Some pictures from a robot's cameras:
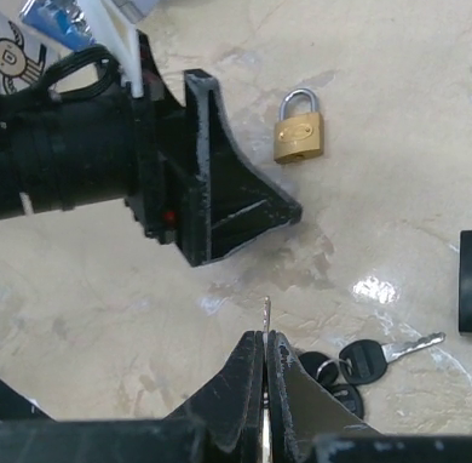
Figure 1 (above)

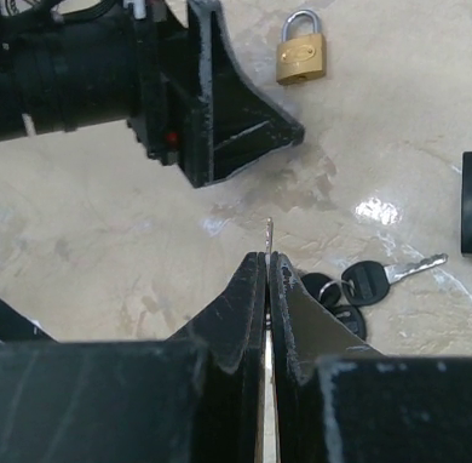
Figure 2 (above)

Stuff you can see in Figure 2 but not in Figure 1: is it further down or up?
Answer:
Down.
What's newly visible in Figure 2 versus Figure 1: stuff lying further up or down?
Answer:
Down.
